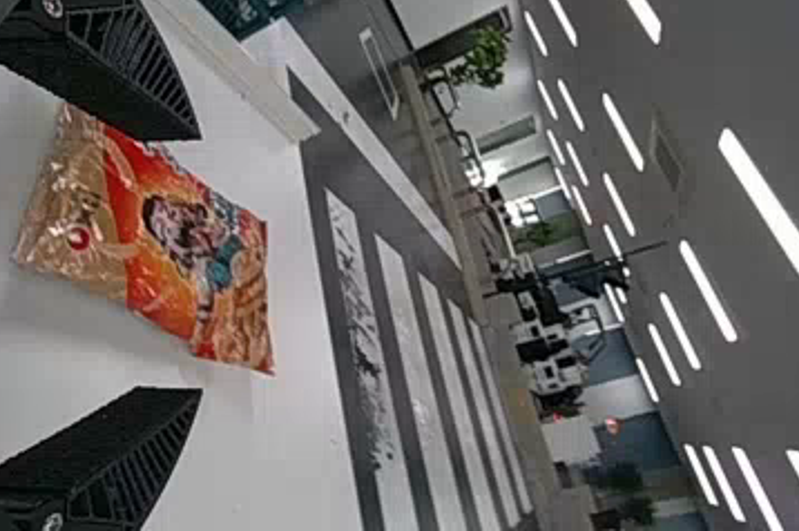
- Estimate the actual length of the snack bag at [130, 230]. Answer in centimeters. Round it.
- Around 19 centimetres, longest side.
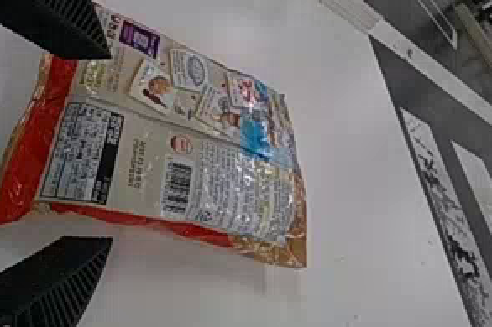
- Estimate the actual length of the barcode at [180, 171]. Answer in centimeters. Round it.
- Around 3 centimetres, longest side.
